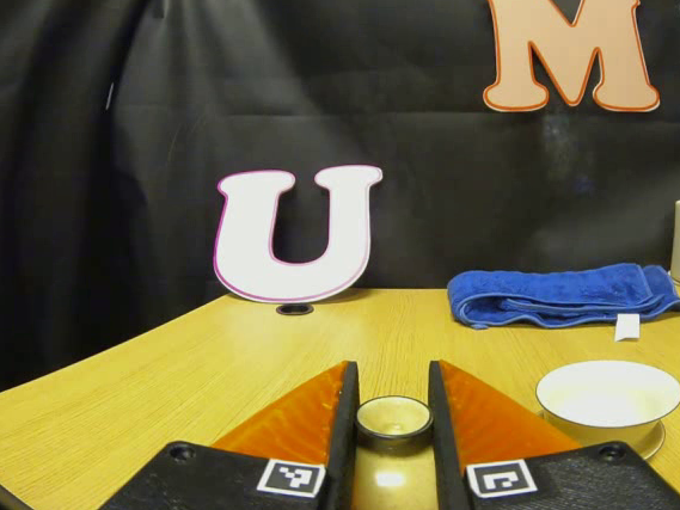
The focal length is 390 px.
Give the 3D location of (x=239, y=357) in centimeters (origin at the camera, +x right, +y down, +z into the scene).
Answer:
(-10.9, 12.7, 39.1)

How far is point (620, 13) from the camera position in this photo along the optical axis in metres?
0.477

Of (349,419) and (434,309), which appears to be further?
(434,309)

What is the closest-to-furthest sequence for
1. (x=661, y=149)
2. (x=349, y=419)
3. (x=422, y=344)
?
(x=349, y=419) < (x=422, y=344) < (x=661, y=149)

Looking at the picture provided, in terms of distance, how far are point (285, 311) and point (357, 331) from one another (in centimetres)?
14.0

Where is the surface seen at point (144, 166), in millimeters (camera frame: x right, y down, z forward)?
(-370, -167, 629)

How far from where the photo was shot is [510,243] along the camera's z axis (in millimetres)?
648

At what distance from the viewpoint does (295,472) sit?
0.247 feet

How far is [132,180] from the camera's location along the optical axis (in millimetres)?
624

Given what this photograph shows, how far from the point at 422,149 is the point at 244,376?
0.515 m

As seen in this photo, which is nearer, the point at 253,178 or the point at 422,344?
the point at 422,344

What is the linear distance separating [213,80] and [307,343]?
23.85 inches

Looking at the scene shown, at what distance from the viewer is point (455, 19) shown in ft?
1.836

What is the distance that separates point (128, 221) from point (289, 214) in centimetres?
31.5

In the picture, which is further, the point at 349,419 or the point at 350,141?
the point at 350,141

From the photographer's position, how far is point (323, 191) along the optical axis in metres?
0.715

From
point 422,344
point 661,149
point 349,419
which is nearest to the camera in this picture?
point 349,419

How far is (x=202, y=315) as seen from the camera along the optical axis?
0.531 m

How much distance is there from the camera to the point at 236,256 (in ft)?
2.129

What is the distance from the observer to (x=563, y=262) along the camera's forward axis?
629 millimetres

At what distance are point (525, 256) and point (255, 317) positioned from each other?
0.483m

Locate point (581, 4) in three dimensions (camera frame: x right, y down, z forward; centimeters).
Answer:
(47.8, -56.3, 49.4)

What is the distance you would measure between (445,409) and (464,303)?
0.402m
